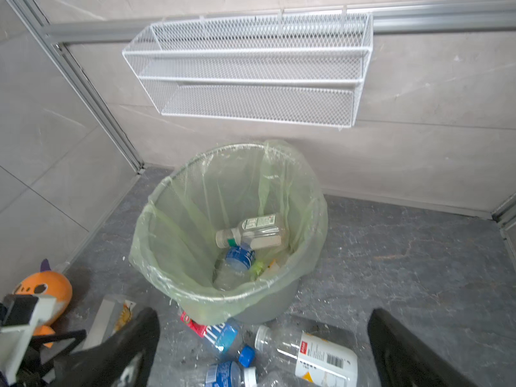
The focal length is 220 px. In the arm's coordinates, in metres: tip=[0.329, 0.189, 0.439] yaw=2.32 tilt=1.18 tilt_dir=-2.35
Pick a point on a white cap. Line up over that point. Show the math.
White cap: pixel (262, 333)
Going straight down, the gripper lands at: (288, 376)
Gap right in the image ≈ -0.047 m
Gap up in the image ≈ 0.059 m
Image right, in the arm's axes = (cos(yaw), sin(yaw)) = (cos(2.32), sin(2.32)) = (-0.681, 0.732)
Image up, in the arm's axes = (-sin(yaw), cos(yaw)) = (-0.732, -0.681)
Move = gap right × image right + gap up × image up = -0.047 × (-0.681, 0.732) + 0.059 × (-0.732, -0.681) = (-0.011, -0.075) m
New position = tip + move = (0.329, 0.189) + (-0.011, -0.075) = (0.318, 0.114) m
Length of the move = √((-0.011)² + (-0.075)²) = 0.076 m
Lined up before the move (within 0.02 m)? 0.076 ≥ 0.02, so no
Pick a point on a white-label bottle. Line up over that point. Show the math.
White-label bottle: pixel (320, 360)
Going straight down, the gripper lands at: (288, 376)
Gap right in the image ≈ 0.057 m
Gap up in the image ≈ 0.018 m
Image right, in the arm's axes = (cos(yaw), sin(yaw)) = (cos(2.32), sin(2.32)) = (-0.681, 0.732)
Image up, in the arm's axes = (-sin(yaw), cos(yaw)) = (-0.732, -0.681)
Move = gap right × image right + gap up × image up = 0.057 × (-0.681, 0.732) + 0.018 × (-0.732, -0.681) = (-0.052, 0.029) m
New position = tip + move = (0.329, 0.189) + (-0.052, 0.029) = (0.277, 0.218) m
Length of the move = √((-0.052)² + 0.029²) = 0.060 m
Lined up before the move (within 0.02 m)? 0.060 ≥ 0.02, so no
